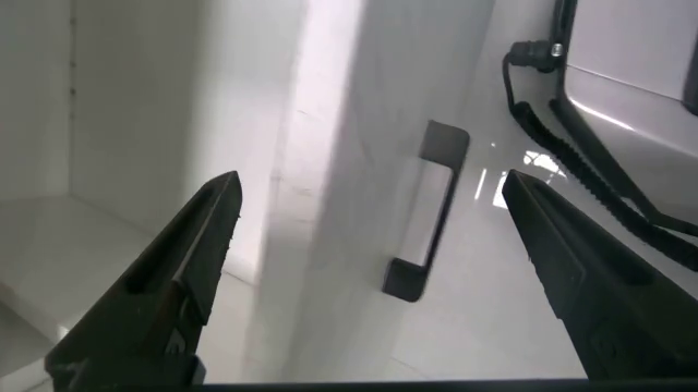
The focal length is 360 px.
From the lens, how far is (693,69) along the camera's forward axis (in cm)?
30.9
